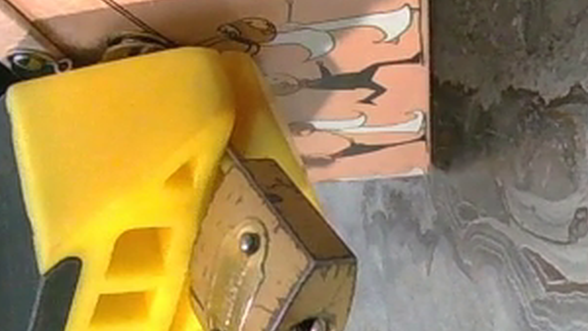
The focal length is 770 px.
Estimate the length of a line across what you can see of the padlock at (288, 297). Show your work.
True size ≈ 2.4 cm
Edges: (191, 262), (348, 319)
Size in pixels = √((348 - 191)² + (319 - 262)²) = 167 px
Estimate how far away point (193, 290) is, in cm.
10.9
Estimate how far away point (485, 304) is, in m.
0.216
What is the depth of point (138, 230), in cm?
10.2
